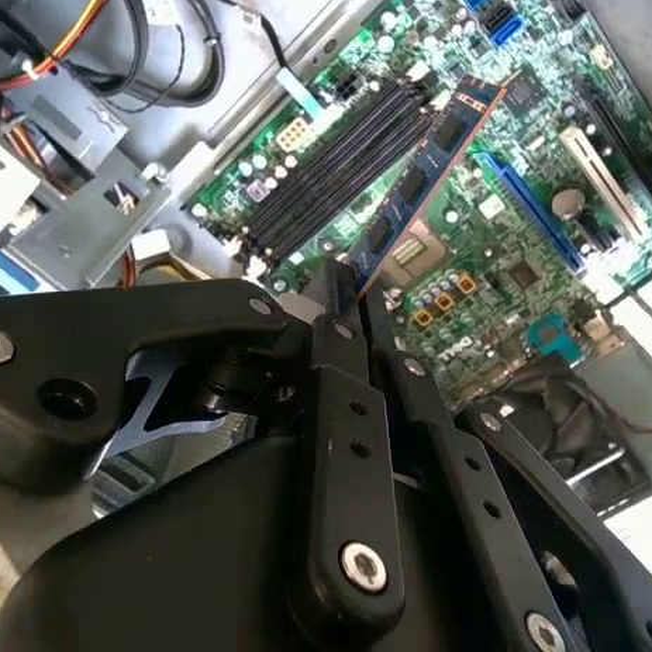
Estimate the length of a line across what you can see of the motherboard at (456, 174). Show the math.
Actual size ≈ 24.2 cm
Edges: (337, 57), (607, 321)
Size in pixels = √((607 - 337)² + (321 - 57)²) = 378 px
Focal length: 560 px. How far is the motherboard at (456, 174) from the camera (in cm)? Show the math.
Depth = focal length × actual size / size in pixels = 560 × 24.2 / 378 = 35.9 cm
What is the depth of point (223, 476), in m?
0.07
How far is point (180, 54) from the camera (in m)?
0.32
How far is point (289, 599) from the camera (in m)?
0.06
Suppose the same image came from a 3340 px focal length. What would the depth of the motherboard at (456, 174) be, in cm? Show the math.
Depth = focal length × actual size / size in pixels = 3340 × 24.2 / 378 = 213.8 cm
